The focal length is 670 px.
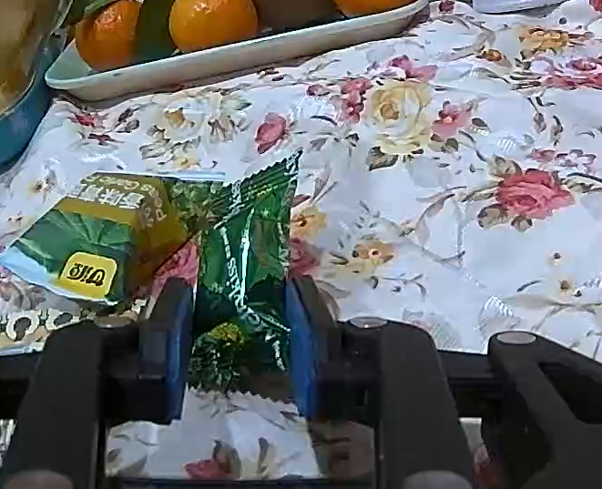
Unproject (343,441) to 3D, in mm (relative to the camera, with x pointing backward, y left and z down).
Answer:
(-146, -10, 44)

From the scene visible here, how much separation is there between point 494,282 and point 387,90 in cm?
10.0

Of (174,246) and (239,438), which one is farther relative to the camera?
(174,246)

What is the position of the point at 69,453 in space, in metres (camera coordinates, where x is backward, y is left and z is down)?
(-0.064, 0.023, 0.022)

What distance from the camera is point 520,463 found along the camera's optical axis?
0.078 metres

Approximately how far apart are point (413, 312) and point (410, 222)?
0.036 metres

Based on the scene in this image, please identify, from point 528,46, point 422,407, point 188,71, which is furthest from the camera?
point 188,71

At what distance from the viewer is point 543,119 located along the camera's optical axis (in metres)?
0.219

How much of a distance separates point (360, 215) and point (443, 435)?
13.9 cm

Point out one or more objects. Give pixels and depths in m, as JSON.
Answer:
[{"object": "green foil candy wrapper", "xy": [239, 269], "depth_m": 0.143}]

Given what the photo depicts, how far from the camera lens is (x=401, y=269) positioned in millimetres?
186

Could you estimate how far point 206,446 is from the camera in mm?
155

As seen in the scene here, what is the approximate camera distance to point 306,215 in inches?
8.26

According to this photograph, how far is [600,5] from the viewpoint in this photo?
0.261m

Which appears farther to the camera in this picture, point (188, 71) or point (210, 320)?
point (188, 71)

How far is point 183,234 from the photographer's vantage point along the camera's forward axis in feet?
0.703

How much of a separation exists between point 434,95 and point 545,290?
0.325 ft

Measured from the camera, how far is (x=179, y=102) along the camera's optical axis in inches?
10.89
